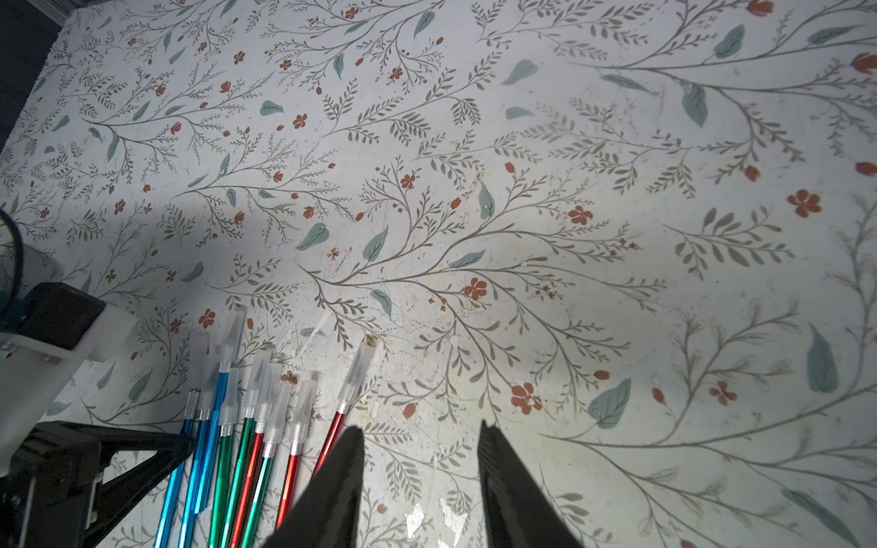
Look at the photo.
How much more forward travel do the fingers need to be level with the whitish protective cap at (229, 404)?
4.4 in
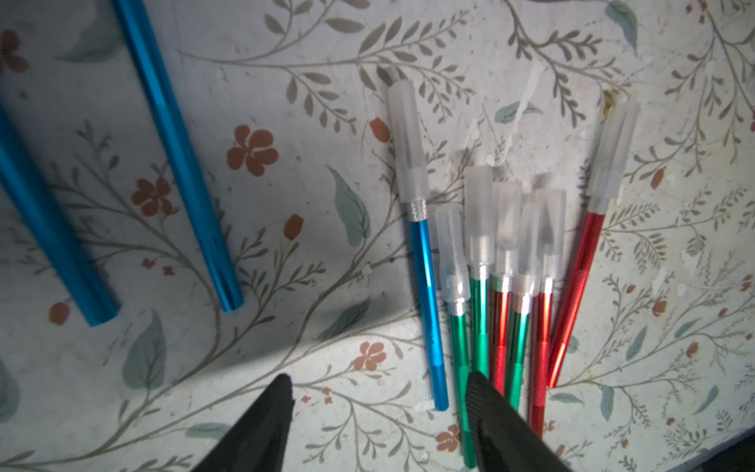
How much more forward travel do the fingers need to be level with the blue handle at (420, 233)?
1.4 in
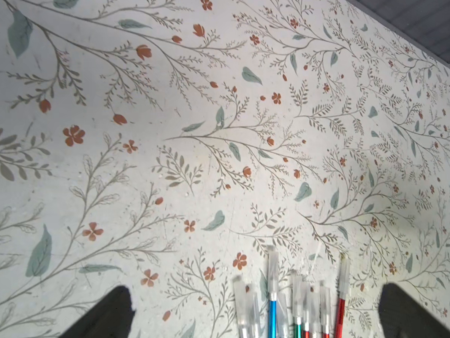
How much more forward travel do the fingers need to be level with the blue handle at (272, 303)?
4.6 in
